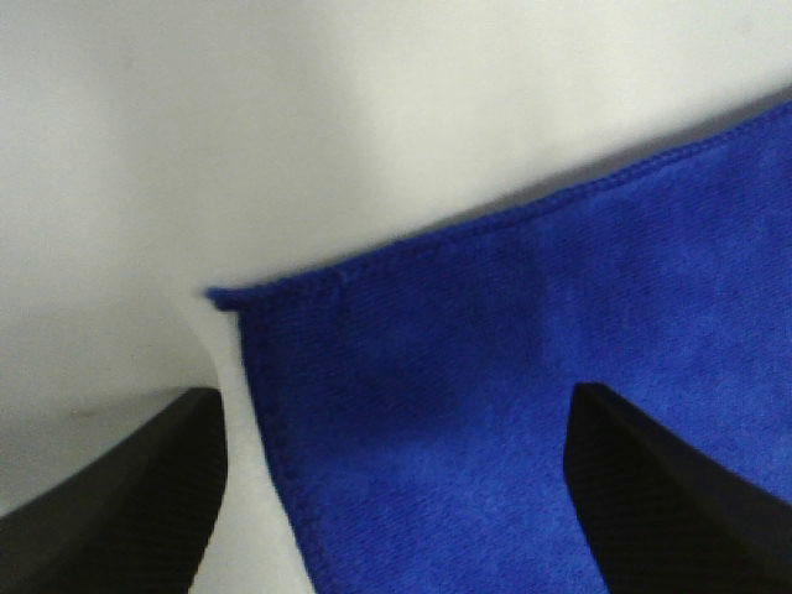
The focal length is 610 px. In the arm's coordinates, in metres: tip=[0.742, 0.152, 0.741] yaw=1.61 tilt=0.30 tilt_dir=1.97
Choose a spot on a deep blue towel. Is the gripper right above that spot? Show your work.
Deep blue towel: at (413, 368)
Going straight down, the gripper lands at: (374, 398)
Gap right in the image ≈ 0.009 m
Gap up in the image ≈ 0.007 m
Image right, in the arm's axes = (cos(yaw), sin(yaw)) = (cos(1.61), sin(1.61)) = (-0.039, 0.999)
Image up, in the arm's axes = (-sin(yaw), cos(yaw)) = (-0.999, -0.039)
Move = gap right × image right + gap up × image up = 0.009 × (-0.039, 0.999) + 0.007 × (-0.999, -0.039) = (-0.007, 0.009) m
Target = tip + move = (0.742, 0.152) + (-0.007, 0.009) = (0.735, 0.161) m
Length of the move = √((-0.007)² + 0.009²) = 0.011 m
Lined up (within 0.02 m)? 0.011 < 0.02, so yes
